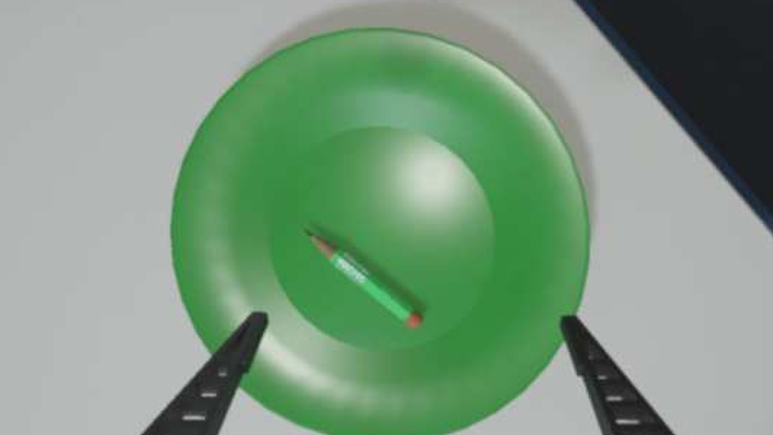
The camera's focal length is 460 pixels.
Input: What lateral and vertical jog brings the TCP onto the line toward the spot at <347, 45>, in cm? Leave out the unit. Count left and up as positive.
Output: [3.8, 6.8]
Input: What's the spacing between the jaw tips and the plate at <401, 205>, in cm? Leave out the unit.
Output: 12.0
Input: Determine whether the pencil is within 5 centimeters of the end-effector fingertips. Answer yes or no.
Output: No.
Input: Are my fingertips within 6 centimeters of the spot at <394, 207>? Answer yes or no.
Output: No.
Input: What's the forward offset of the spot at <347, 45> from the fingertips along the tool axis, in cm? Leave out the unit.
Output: 14.0
